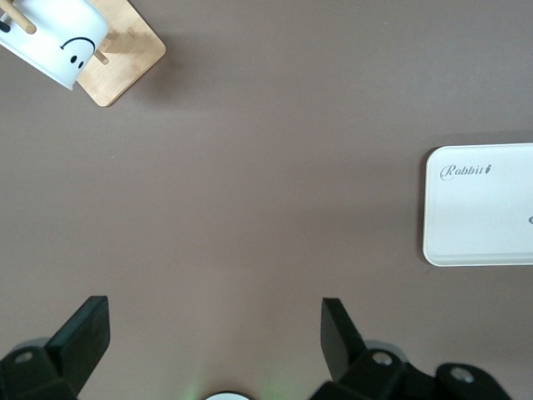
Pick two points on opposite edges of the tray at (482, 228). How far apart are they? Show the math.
Real size ≈ 22.0 cm
Edge pixels: (477, 145), (477, 265)
Apparent size = 265 - 145 = 120 px
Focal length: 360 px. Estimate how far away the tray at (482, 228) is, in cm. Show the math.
Distance from the camera = focal length · real size / apparent size = 360 · 22.0 / 120 = 66.0 cm
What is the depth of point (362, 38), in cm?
61.3
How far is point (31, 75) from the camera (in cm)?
65.7
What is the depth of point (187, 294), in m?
0.703
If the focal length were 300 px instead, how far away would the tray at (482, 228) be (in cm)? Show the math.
Distance from the camera = focal length · real size / apparent size = 300 · 22.0 / 120 = 55.0 cm
